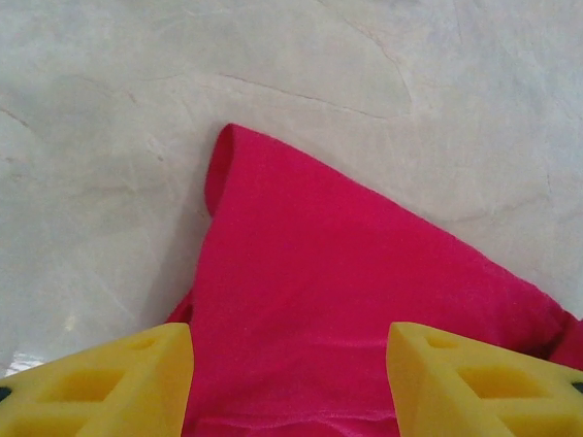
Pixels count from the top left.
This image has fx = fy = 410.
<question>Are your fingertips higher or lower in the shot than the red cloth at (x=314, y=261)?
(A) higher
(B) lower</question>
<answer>(B) lower</answer>
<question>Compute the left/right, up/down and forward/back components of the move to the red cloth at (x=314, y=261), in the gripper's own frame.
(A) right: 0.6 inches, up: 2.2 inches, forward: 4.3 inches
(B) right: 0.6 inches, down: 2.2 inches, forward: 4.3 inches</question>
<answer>(B) right: 0.6 inches, down: 2.2 inches, forward: 4.3 inches</answer>
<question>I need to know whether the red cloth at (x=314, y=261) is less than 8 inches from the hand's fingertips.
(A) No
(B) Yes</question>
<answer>(B) Yes</answer>
